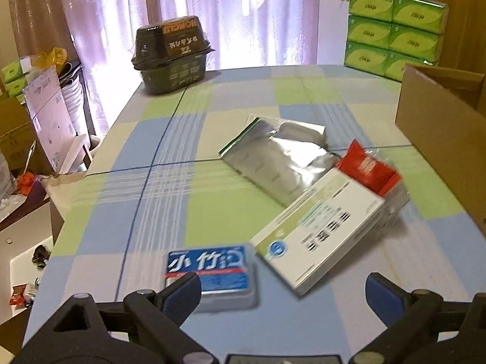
- Suppose I rotate this shot 90° counterclockwise to make it portrait. Will the silver foil pouch sit higher or lower in the frame than the red packet at x=368, y=167?
- lower
- Scanning the photo from top to bottom, do you reach the blue pack after the red packet at x=368, y=167?
- yes
- To carry the silver foil pouch over to the red packet at x=368, y=167, should the arm head toward the right side of the frame?
- yes
